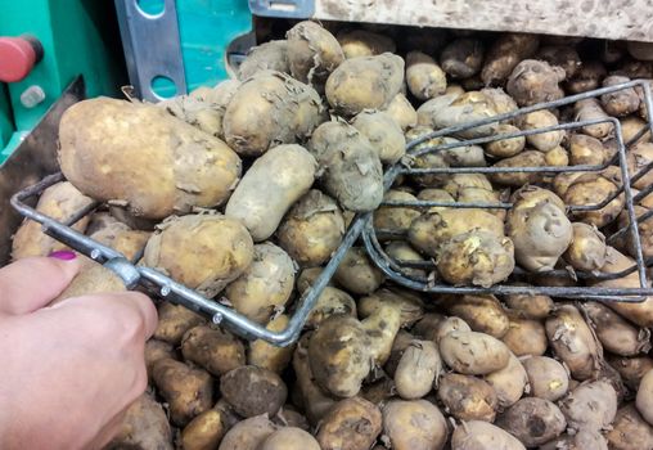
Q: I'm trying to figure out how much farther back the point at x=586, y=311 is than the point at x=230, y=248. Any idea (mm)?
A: 203 mm
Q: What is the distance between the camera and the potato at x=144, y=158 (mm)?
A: 586 mm
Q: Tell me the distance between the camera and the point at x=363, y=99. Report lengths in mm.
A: 701 mm
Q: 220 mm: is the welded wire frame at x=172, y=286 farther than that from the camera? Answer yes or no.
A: yes
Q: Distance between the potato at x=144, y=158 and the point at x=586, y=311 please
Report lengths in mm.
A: 405 mm
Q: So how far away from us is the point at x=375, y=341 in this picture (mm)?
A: 703 mm
